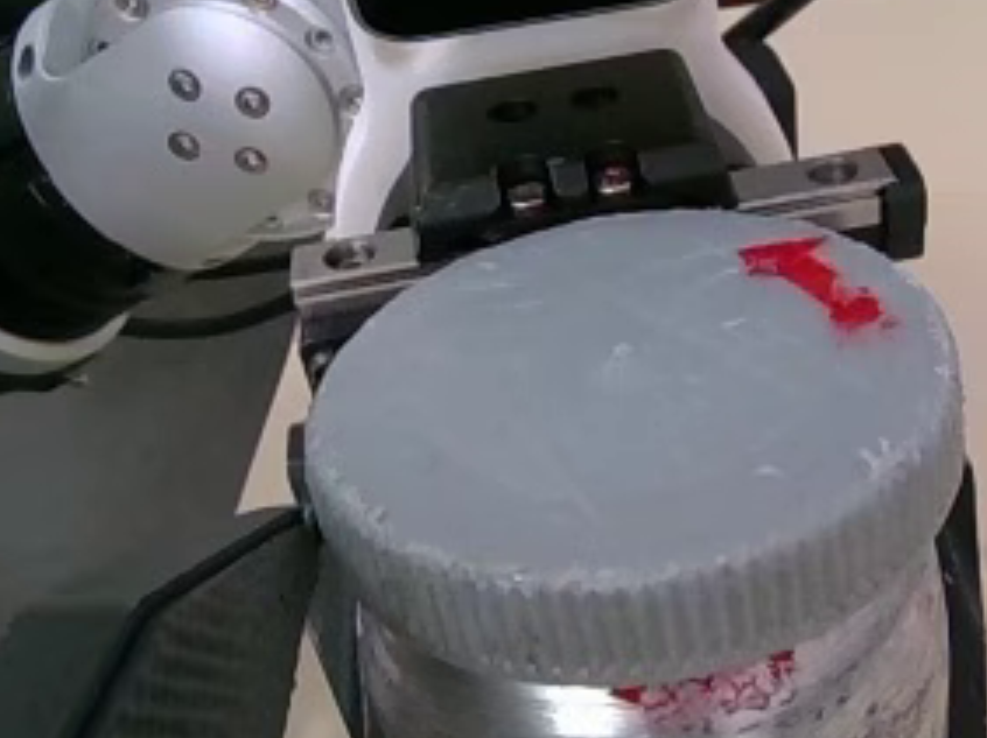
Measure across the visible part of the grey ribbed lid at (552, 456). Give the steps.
Physical size ≈ 4.5 cm
Endpoints: (309, 481), (960, 416)
Size in the image = √((960 - 309)² + (481 - 416)²) = 654 px
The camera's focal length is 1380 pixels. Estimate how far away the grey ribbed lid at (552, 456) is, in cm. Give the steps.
Distance = focal length × physical size / size in the image = 1380 × 4.5 / 654 = 9.5 cm
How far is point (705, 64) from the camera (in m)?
0.178
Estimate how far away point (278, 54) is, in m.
0.238
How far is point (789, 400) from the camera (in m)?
0.093
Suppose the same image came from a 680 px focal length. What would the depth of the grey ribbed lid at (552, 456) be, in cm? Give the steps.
Distance = focal length × physical size / size in the image = 680 × 4.5 / 654 = 4.7 cm
